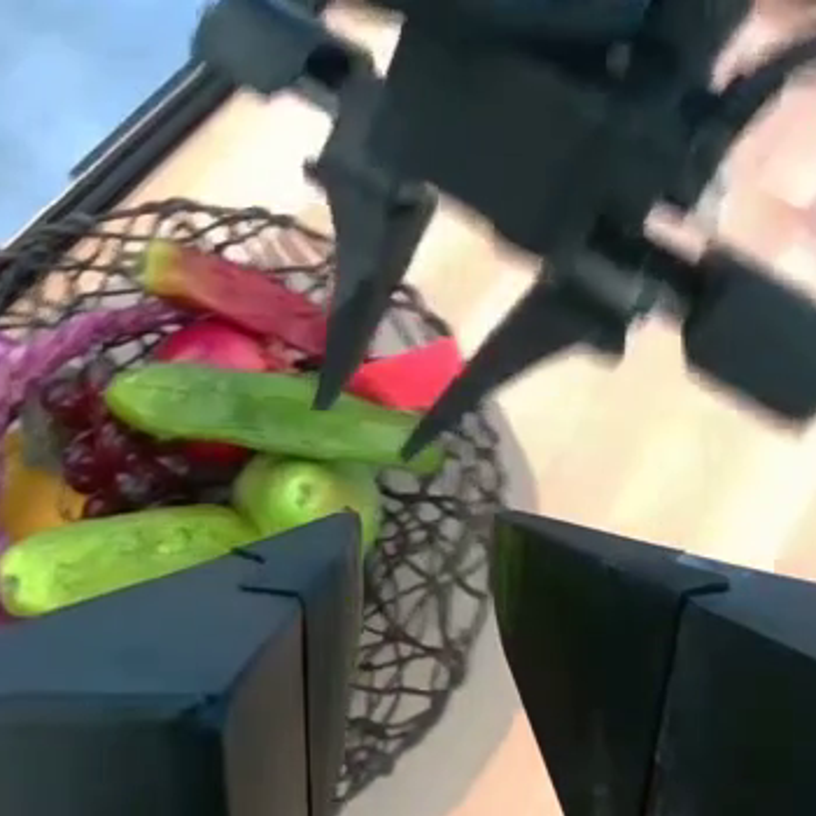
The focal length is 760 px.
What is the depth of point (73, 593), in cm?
28.8
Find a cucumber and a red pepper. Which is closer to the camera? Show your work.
Cucumber: at (183, 399), depth ≈ 33.8 cm
Red pepper: at (197, 278), depth ≈ 38.7 cm
Comparison: 33.8 < 38.7
Answer: cucumber
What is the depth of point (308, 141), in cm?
54.0
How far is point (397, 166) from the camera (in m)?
0.181
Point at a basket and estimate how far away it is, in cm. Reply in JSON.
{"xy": [57, 276], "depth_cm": 42.7}
